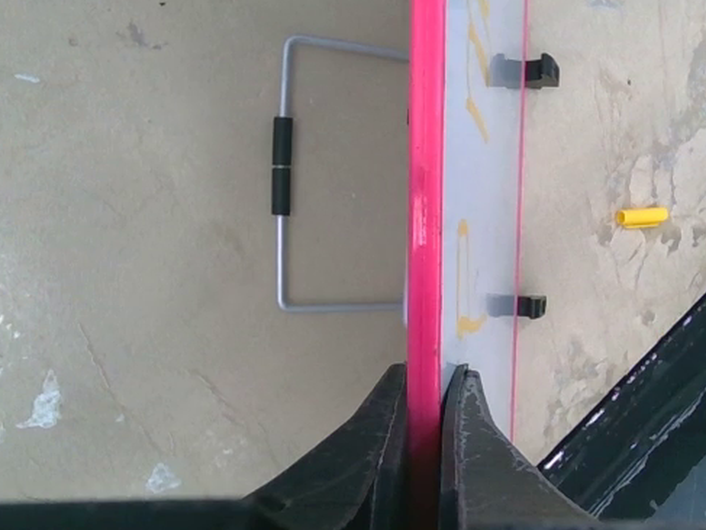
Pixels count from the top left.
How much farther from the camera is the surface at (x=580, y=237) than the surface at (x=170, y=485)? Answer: The gap is 0.06 m.
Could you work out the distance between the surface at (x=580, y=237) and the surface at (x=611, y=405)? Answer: My estimate is 0.13 m.
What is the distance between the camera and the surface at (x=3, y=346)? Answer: It's roughly 0.33 m from the lens.
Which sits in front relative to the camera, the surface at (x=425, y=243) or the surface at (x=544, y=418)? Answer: The surface at (x=425, y=243) is the nearer one.
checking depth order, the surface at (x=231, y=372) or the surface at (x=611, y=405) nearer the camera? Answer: The surface at (x=231, y=372), it seems.
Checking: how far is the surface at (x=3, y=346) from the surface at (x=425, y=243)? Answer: About 0.29 m apart.
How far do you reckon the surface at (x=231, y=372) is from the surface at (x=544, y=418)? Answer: roughly 0.22 m
